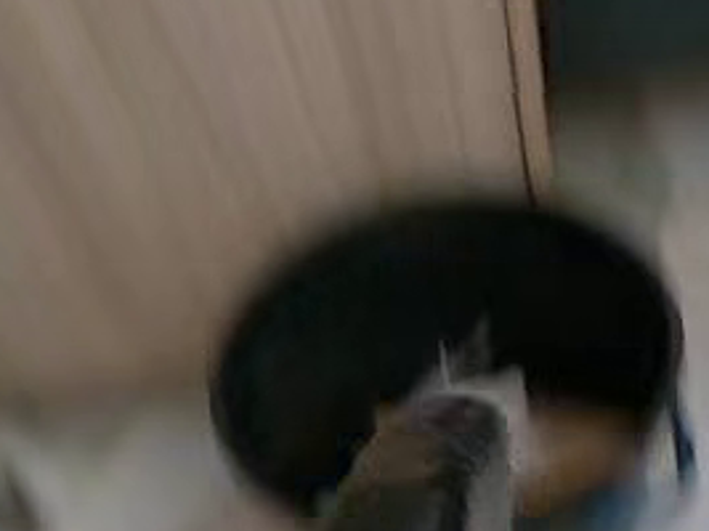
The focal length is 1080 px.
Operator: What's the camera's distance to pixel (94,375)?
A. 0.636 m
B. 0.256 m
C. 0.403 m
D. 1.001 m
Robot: D
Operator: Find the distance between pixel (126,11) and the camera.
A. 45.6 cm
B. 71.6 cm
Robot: B
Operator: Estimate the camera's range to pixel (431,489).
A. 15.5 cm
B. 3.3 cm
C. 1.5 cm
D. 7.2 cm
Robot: D
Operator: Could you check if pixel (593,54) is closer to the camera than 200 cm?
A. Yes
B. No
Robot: A
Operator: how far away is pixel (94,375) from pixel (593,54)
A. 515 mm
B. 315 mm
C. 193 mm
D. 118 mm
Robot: A
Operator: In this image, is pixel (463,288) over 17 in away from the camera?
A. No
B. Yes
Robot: B
